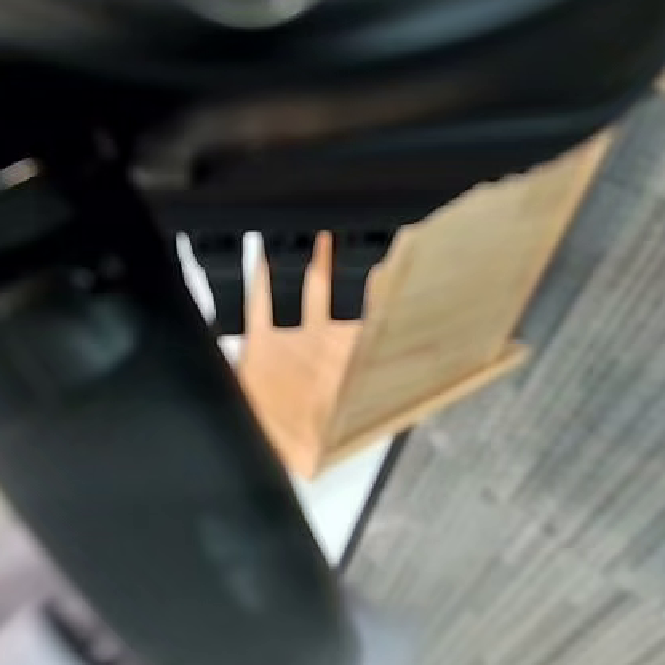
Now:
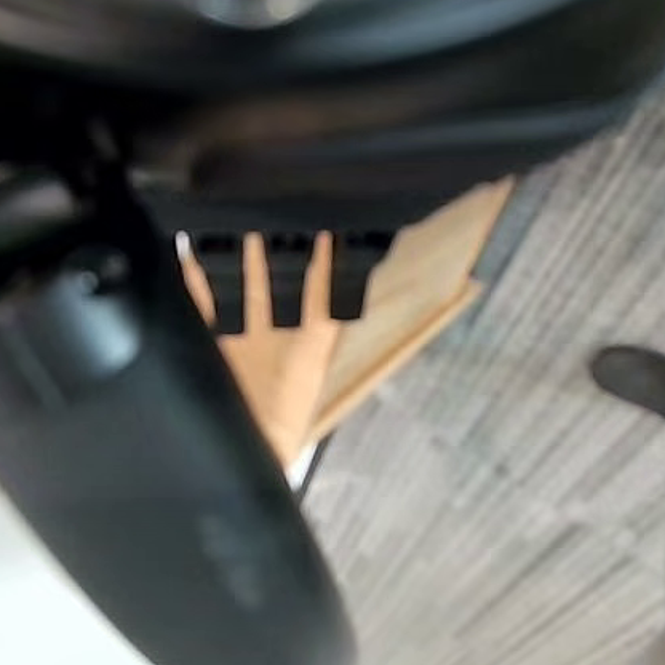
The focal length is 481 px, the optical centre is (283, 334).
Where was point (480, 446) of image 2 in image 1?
[528, 503]
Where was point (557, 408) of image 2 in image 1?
[603, 472]
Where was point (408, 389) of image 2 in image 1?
[461, 440]
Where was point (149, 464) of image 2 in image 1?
on the gripper
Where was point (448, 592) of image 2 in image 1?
[495, 650]
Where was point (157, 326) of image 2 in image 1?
on the gripper
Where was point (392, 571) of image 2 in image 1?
[441, 621]
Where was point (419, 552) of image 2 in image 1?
[468, 605]
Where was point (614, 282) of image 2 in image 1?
[655, 355]
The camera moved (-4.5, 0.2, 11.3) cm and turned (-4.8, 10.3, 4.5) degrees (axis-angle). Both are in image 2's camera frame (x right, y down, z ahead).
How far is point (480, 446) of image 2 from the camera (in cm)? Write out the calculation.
Match in image 1: (528, 503)
Lens distortion: small
Corrected for the turn = (528, 503) rotated by (4.8, -10.3, -4.5) degrees = (433, 434)
Parallax in x = 433 - 480 = -47 px
Pixels from centre = 433 - 283 = 150 px
Depth = (focal length · move right - pixels from centre · move ahead) / parallax = (481 · (-4.5) - 150 · 11.3) / (-47) = (-2164.5 - 1695) / (-47) = -3859.5 / (-47) = 82.1 cm
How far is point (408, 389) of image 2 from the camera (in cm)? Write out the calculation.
Match in image 1: (461, 440)
Lens distortion: small
Corrected for the turn = (461, 440) rotated by (4.8, -10.3, -4.5) degrees = (372, 384)
Parallax in x = 372 - 408 = -36 px
Pixels from centre = 372 - 283 = 89 px
Depth = (focal length · move right - pixels from centre · move ahead) / parallax = (481 · (-4.5) - 89 · 11.3) / (-36) = (-2164.5 - 1005.7) / (-36) = -3170.2 / (-36) = 88.1 cm
